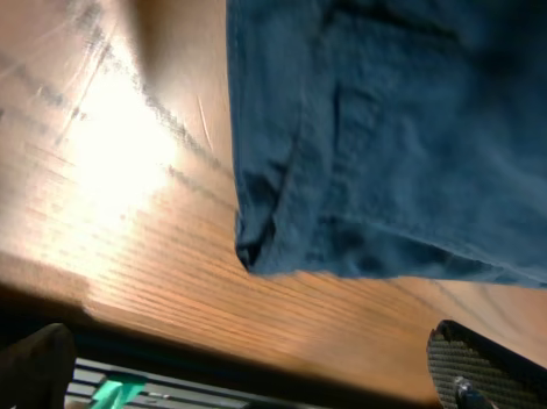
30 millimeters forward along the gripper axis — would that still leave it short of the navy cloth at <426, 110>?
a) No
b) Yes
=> b
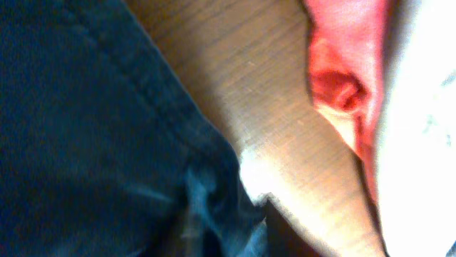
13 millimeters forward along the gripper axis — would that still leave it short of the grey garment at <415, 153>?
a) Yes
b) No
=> a
